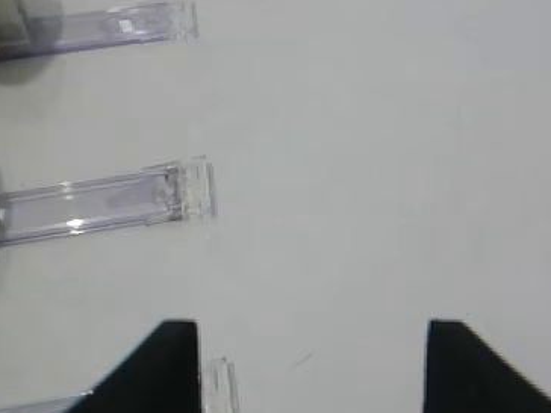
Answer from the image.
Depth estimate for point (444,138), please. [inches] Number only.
16

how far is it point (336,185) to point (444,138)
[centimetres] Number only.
7

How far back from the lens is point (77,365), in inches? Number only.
14

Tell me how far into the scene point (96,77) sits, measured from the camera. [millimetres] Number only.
472

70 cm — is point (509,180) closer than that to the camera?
Yes

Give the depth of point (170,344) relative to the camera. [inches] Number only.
4

